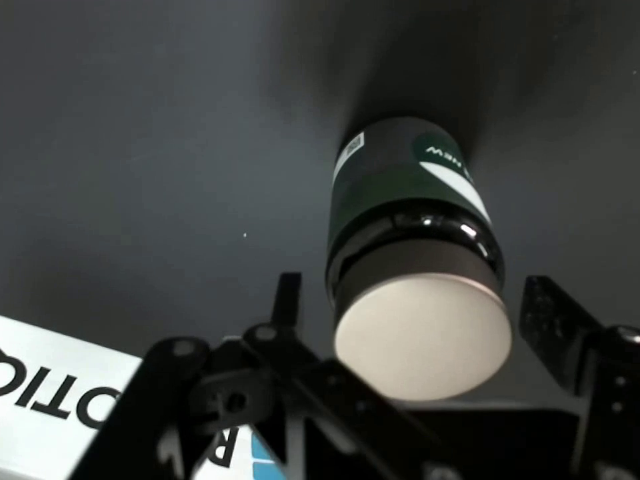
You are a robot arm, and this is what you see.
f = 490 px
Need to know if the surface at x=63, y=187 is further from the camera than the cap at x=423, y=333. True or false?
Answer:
True.
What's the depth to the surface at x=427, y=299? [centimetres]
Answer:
About 14.1 cm from the camera.
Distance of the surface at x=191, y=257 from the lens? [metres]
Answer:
Approximately 0.286 m.
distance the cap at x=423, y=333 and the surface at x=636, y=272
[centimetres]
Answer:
It's about 19.2 cm.
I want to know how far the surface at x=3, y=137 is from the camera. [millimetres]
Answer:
Looks like 250 mm.
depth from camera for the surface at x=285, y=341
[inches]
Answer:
It's about 4.6 in away.
